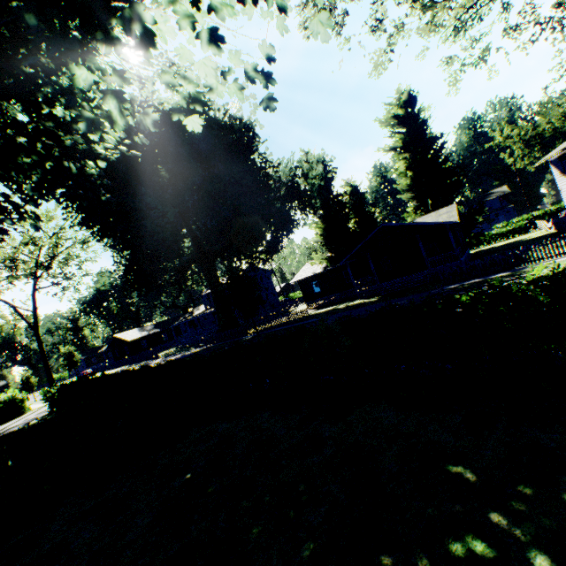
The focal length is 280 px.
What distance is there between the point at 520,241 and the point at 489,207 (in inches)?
1857

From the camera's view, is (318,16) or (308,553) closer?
(308,553)

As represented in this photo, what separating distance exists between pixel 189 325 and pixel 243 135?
4290 centimetres

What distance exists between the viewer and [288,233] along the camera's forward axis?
3922 cm

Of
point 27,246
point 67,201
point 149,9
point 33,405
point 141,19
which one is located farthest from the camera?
point 33,405

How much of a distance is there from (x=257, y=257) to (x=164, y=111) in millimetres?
17258

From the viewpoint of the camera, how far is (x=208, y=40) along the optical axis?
4.81 metres

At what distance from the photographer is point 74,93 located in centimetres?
769

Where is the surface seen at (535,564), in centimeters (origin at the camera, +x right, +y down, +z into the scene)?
(260, 290, 291)

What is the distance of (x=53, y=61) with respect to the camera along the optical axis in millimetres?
6957

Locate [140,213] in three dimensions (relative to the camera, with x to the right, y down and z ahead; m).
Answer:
(-12.91, -6.27, 25.58)

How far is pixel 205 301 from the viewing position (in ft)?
180

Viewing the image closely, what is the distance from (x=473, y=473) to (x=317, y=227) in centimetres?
3610

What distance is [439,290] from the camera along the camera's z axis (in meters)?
19.8

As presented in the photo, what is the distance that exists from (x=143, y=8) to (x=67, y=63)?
4.52 m

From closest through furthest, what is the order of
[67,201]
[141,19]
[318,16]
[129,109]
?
[141,19]
[318,16]
[129,109]
[67,201]

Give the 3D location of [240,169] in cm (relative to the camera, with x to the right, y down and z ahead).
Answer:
(-404, -1070, 2664)

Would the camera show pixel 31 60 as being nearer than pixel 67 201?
Yes

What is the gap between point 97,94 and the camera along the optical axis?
26.2 feet

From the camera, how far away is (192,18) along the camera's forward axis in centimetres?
459

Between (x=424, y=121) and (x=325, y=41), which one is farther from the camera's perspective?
(x=424, y=121)

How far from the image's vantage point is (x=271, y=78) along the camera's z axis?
600 cm

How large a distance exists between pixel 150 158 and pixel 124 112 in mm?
25224
